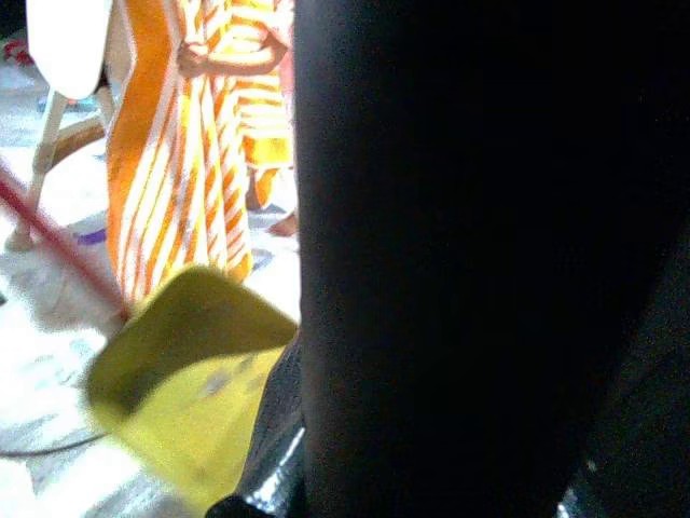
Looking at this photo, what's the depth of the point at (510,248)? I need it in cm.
about 5.8 cm

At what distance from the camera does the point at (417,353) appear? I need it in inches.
about 2.5 in

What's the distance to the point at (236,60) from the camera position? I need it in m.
about 0.757 m

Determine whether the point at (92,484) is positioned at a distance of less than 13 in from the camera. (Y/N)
N

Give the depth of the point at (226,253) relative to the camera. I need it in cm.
about 90.9 cm

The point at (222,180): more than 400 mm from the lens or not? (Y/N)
Y

